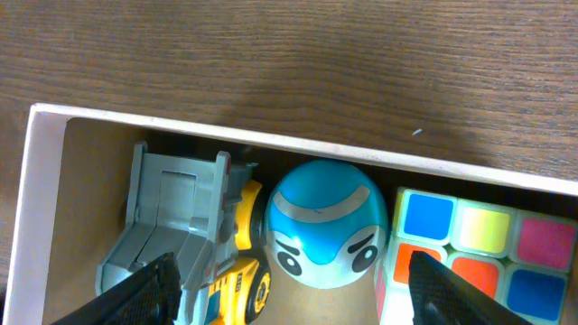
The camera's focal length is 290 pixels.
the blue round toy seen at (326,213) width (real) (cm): 5
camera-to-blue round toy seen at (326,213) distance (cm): 12
